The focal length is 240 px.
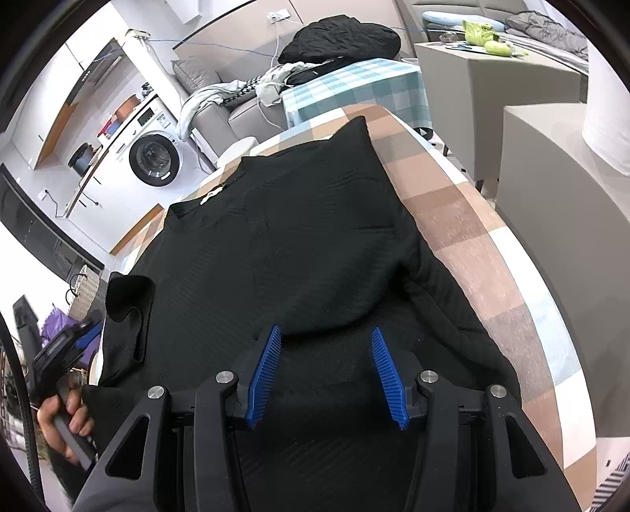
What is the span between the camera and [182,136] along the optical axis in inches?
49.65

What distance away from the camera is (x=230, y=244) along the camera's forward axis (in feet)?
0.84

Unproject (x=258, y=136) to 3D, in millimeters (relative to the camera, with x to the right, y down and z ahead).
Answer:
(-453, -925, 1413)

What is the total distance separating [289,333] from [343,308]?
4.2 cm

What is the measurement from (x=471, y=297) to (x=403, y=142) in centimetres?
23.0

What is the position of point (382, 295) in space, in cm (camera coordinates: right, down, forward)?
(4.0, 1.7, 16.6)

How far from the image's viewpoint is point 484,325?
5.62 inches

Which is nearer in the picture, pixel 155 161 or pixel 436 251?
pixel 436 251

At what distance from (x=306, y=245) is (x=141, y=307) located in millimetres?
263

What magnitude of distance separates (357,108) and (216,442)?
0.51 metres

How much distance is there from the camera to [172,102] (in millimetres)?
1164

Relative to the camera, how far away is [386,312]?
6.35 inches

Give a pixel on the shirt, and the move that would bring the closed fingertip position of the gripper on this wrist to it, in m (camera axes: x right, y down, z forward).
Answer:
[295, 236], offset (-0.028, -0.069, 0.093)

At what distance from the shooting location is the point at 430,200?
0.22m

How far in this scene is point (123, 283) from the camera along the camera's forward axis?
0.26 metres

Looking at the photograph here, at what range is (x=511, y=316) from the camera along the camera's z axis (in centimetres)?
13.5

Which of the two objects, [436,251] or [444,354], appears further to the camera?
[436,251]

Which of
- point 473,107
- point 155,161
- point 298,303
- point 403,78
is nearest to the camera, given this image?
point 298,303
